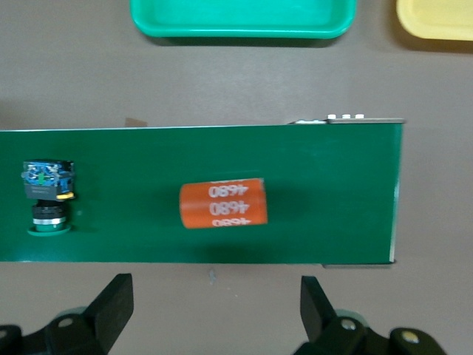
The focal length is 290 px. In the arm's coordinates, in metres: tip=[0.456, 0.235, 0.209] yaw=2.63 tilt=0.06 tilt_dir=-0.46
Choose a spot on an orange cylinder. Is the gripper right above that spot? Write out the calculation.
Orange cylinder: pixel (224, 203)
Where the gripper would land: (232, 227)
Gap right in the picture ≈ -0.007 m
Gap up in the picture ≈ 0.025 m
Picture right, in the arm's axes = (cos(yaw), sin(yaw)) = (cos(2.63), sin(2.63)) = (-0.872, 0.490)
Picture up, in the arm's axes = (-sin(yaw), cos(yaw)) = (-0.490, -0.872)
Move = gap right · picture right + gap up · picture up = -0.007 · (-0.872, 0.490) + 0.025 · (-0.490, -0.872) = (-0.006, -0.025) m
Target = tip + move = (0.456, 0.235) + (-0.006, -0.025) = (0.450, 0.210) m
Length of the move = √((-0.006)² + (-0.025)²) = 0.026 m
Lined up (within 0.02 m)? 0.026 ≥ 0.02, so no
